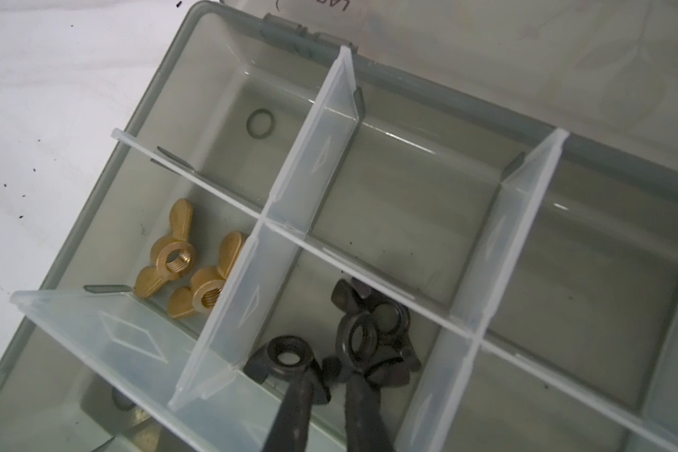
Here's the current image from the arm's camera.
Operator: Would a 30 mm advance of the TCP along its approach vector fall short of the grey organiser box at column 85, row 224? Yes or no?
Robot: yes
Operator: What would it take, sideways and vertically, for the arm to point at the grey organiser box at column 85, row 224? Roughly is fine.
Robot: left 95 mm and up 13 mm
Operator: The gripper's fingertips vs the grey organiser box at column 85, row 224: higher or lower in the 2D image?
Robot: lower
